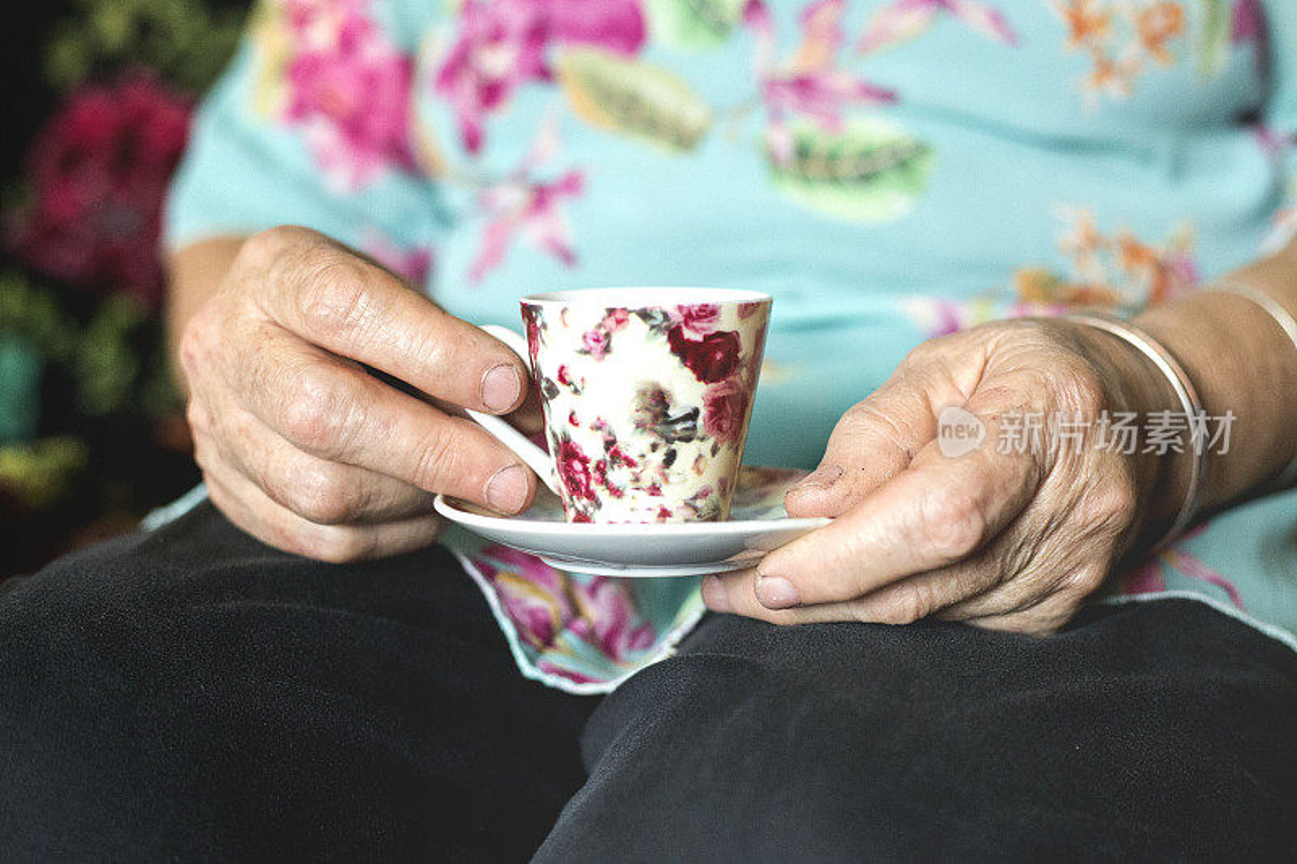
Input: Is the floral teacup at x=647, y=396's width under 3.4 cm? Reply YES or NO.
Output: NO
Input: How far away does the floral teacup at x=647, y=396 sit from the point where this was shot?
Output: About 44.3 cm from the camera.
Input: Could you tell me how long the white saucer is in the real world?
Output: I make the white saucer about 10.7 cm.
